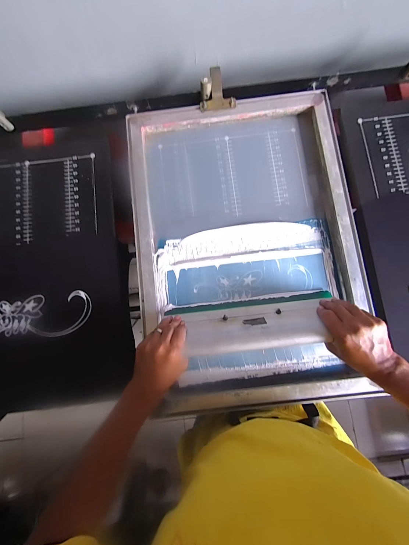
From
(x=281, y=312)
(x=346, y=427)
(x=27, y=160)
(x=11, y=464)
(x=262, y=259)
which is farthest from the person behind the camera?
(x=11, y=464)

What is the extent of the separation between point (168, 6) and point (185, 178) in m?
0.349

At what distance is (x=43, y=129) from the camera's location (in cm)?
57.8

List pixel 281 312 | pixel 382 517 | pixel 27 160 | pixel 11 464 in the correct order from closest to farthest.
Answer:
pixel 382 517
pixel 281 312
pixel 27 160
pixel 11 464

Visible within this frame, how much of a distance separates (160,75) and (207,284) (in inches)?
21.68

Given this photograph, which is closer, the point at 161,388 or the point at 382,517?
the point at 382,517

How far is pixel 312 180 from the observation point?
0.524 meters

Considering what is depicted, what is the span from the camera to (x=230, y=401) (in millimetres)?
437

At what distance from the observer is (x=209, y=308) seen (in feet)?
1.540

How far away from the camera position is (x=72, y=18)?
46.9cm

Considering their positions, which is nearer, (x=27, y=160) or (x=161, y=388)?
(x=161, y=388)

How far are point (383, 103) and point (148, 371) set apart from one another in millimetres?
845

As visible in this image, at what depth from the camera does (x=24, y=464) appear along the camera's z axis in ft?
4.243

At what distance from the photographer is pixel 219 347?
378 millimetres

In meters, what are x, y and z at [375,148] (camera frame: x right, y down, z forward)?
(0.391, -0.283, 0.520)

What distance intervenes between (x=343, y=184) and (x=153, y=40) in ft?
1.779

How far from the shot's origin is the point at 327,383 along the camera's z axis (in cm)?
43.8

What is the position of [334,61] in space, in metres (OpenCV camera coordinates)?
(0.340, -0.550, 0.594)

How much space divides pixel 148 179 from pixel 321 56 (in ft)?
1.803

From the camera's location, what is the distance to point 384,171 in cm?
51.5

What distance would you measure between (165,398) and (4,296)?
0.418m

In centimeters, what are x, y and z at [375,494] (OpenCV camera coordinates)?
(15.7, 20.4, 20.9)

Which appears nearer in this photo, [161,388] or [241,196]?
[161,388]
